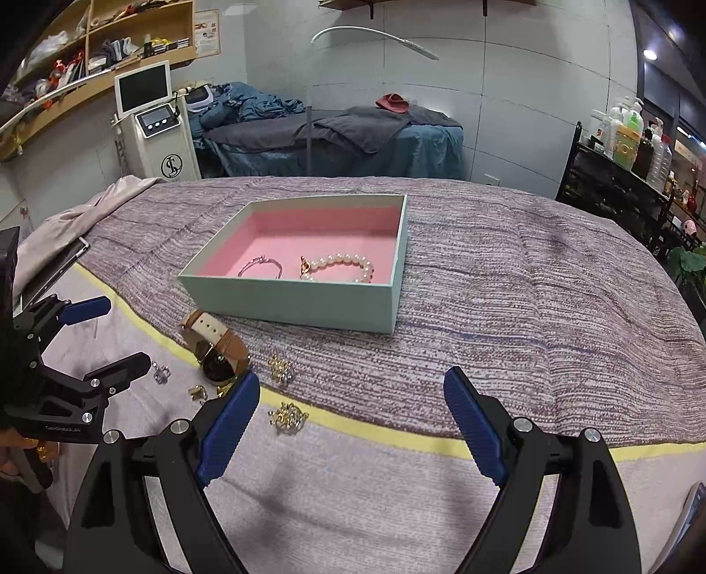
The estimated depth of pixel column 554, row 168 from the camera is 868 mm.
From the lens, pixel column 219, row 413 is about 77 mm away.
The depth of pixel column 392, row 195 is 275 mm.
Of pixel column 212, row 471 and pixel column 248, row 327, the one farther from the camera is pixel column 248, row 327.
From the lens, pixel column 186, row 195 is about 491 mm away.
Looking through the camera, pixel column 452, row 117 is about 1091 mm away.
